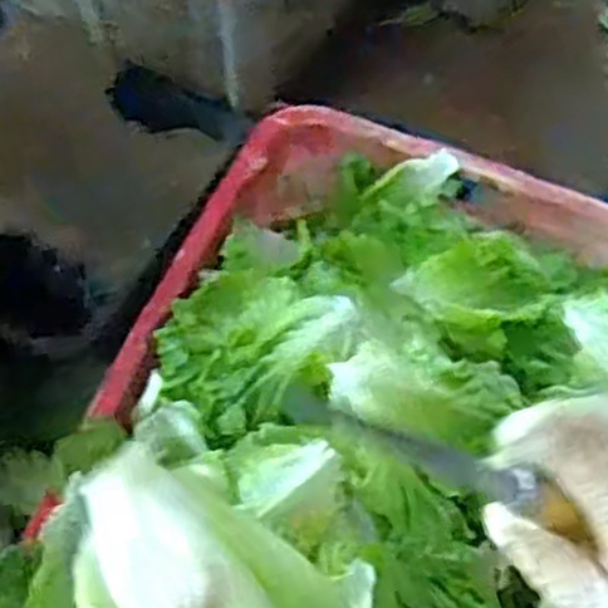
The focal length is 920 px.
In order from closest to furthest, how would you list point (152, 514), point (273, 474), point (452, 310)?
1. point (152, 514)
2. point (273, 474)
3. point (452, 310)

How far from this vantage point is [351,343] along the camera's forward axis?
0.805 m

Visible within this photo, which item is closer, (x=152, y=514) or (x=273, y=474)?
(x=152, y=514)

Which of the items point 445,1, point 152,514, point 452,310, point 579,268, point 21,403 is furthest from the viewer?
point 445,1

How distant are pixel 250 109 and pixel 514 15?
26.66 inches

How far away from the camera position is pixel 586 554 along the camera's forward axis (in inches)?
13.45

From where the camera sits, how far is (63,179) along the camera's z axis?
4.732 ft

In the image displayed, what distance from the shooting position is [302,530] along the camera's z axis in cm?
75.9

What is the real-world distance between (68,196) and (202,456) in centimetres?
73.9

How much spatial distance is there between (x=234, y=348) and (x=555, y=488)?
0.515 m

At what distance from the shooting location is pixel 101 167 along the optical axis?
143.8cm

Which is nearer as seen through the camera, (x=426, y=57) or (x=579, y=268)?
(x=579, y=268)

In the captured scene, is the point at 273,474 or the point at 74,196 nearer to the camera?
the point at 273,474

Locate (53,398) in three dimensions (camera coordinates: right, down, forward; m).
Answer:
(-0.362, 0.137, 1.327)

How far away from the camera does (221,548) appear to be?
344 mm

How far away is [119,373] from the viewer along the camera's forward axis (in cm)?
89.8

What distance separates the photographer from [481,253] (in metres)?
0.957

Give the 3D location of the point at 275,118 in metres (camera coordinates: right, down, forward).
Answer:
(-0.031, -0.206, 1.022)

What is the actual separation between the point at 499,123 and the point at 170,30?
0.775 m

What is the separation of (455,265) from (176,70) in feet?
2.252

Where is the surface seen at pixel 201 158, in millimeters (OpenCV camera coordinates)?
(-168, -237, 1504)

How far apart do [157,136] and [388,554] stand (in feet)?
3.110

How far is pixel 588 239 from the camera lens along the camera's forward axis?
40.30 inches
